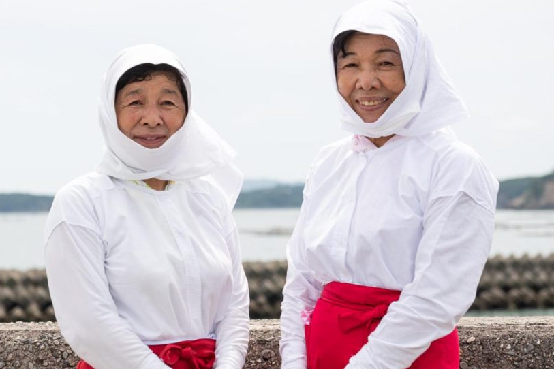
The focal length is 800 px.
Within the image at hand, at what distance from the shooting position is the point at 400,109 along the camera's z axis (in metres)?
2.19

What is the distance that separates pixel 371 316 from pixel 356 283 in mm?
107

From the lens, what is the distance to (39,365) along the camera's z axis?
273 centimetres

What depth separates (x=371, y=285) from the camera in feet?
7.20

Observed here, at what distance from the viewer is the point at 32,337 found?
2750 millimetres

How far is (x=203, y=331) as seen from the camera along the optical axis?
2.22 m

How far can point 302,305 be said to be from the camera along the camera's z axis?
94.4 inches

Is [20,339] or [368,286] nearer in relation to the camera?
[368,286]

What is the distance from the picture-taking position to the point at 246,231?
60.3m

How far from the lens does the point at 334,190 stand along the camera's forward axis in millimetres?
2342

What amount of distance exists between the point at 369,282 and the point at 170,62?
2.62ft

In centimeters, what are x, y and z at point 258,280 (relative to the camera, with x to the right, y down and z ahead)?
(-55, 286, 2381)

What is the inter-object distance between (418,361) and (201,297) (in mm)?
606

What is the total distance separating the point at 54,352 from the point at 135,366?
2.71 feet

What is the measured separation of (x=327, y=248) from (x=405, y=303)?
0.28 metres

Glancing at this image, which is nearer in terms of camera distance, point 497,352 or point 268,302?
point 497,352

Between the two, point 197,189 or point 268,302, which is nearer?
point 197,189

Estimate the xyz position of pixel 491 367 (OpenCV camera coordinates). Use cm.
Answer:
(74, 63, 283)

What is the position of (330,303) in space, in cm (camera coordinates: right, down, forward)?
(15, 33, 226)

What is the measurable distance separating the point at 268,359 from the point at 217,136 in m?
0.87

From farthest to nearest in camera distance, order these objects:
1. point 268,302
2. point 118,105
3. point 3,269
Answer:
point 3,269 → point 268,302 → point 118,105

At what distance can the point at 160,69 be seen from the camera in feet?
7.02

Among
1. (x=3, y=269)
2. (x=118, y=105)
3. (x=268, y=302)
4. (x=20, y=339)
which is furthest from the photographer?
(x=3, y=269)
